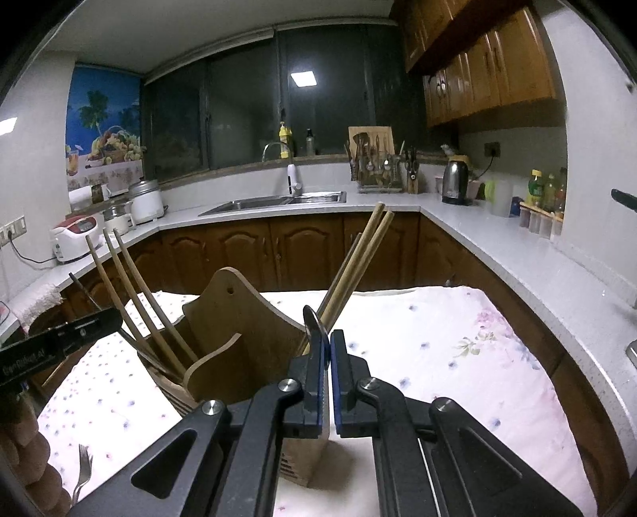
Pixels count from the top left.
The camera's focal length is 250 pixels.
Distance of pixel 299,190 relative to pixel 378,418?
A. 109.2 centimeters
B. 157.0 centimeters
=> B
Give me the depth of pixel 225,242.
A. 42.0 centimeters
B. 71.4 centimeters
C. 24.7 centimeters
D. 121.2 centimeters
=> D
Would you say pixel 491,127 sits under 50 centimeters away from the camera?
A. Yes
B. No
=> B
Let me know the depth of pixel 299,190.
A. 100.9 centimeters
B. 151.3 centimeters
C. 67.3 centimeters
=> B
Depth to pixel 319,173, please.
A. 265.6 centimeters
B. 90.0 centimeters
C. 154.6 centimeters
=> C
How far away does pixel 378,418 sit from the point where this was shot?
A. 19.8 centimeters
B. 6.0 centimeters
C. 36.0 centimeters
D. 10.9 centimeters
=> B
